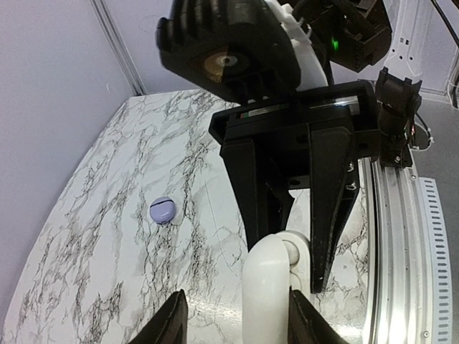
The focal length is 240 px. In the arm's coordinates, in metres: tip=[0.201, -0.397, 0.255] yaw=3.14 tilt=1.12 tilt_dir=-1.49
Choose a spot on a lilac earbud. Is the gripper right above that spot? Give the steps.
Lilac earbud: at (161, 208)
Where the gripper would land: (269, 329)
Offset right in the image: about -0.171 m
Offset up in the image: about 0.203 m
Image right, in the arm's axes = (cos(yaw), sin(yaw)) = (cos(3.14), sin(3.14)) = (-1.000, 0.002)
Image up, in the arm's axes = (-sin(yaw), cos(yaw)) = (-0.002, -1.000)
Move = offset right * image right + offset up * image up = -0.171 * (-1.000, 0.002) + 0.203 * (-0.002, -1.000) = (0.171, -0.203) m
Goal = tip + move = (0.201, -0.397) + (0.171, -0.203) = (0.372, -0.600) m
Length of the move = sqrt(0.171^2 + (-0.203)^2) = 0.265 m
Lined up (within 0.02 m)? 0.265 >= 0.02, so no
